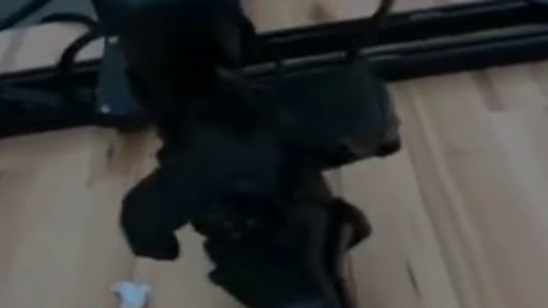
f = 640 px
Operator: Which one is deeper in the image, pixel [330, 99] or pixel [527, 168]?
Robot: pixel [527, 168]
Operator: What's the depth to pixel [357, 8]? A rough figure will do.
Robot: ~66 cm
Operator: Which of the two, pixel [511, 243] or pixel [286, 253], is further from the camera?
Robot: pixel [511, 243]
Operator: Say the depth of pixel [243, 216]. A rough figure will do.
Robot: ~29 cm
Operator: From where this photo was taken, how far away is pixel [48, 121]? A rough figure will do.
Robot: ~56 cm
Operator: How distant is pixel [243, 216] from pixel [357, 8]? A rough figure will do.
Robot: ~42 cm
